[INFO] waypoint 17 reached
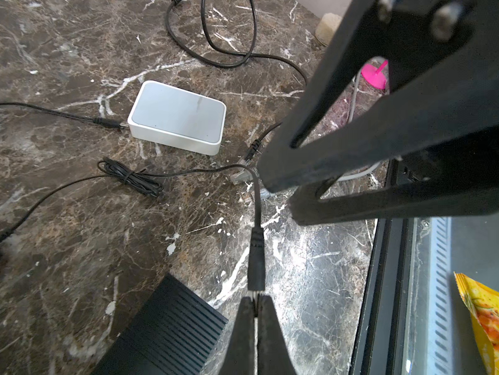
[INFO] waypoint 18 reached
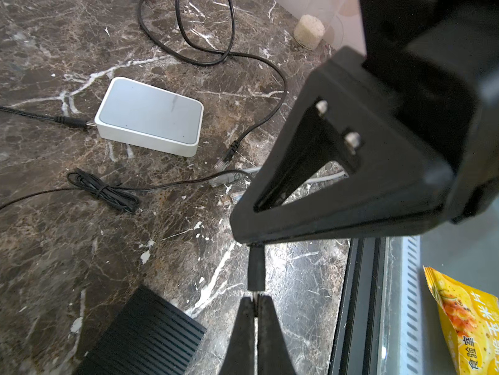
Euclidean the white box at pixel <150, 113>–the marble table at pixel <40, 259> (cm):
16
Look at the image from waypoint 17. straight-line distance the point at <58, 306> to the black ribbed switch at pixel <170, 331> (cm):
9
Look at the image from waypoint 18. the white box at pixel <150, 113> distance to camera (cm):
24
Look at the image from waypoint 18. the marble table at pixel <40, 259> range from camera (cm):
18
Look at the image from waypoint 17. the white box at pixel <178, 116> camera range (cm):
25
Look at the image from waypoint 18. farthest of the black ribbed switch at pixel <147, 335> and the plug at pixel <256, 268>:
black ribbed switch
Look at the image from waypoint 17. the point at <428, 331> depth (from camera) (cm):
25
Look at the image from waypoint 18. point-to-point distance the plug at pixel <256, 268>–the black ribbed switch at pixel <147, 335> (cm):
12
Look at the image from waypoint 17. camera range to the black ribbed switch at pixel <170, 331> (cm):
17
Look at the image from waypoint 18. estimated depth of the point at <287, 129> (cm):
10
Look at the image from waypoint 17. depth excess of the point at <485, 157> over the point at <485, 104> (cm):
3
